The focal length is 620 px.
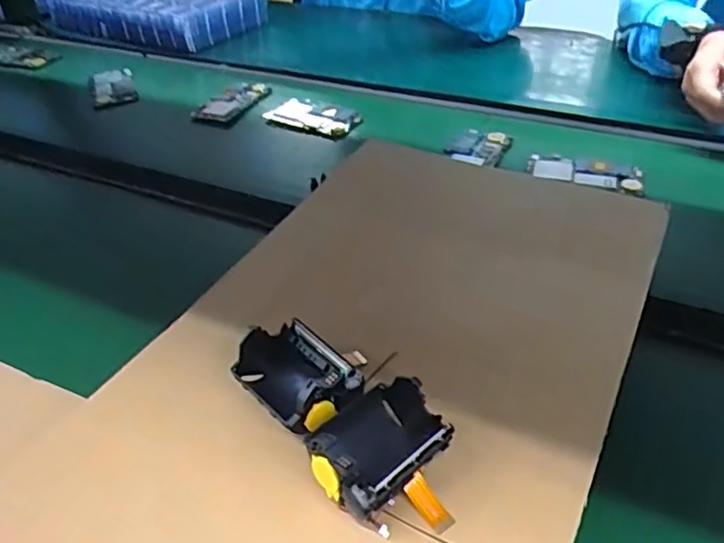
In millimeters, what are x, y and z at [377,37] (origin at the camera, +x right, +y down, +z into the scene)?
(27, -421, 1123)

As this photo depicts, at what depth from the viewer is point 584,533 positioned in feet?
1.232

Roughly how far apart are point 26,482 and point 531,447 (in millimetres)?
308

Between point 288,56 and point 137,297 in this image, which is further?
point 288,56

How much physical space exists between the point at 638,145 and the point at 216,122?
51.7 cm

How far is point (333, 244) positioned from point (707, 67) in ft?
1.571

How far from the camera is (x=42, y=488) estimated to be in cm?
38.3

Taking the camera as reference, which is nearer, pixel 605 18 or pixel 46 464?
pixel 46 464

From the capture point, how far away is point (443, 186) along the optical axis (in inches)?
23.88

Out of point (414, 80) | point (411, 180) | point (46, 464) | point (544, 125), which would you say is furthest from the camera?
point (414, 80)

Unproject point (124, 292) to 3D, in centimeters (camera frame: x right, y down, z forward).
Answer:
(-36.6, 3.3, 96.1)

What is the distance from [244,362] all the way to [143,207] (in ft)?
1.427

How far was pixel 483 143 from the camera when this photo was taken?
2.402ft

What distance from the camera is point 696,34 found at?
738mm

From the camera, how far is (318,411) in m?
0.355

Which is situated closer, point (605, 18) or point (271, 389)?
point (271, 389)

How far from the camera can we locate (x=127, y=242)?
0.881m

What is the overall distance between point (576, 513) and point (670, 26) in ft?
2.156

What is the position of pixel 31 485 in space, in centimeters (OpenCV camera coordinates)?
(-20.4, 13.2, 38.4)

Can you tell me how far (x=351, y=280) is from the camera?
1.586 ft

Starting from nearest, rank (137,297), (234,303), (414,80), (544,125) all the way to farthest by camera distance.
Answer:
(234,303) → (544,125) → (137,297) → (414,80)

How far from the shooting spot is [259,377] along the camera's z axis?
15.65 inches

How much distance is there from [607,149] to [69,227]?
0.650 meters
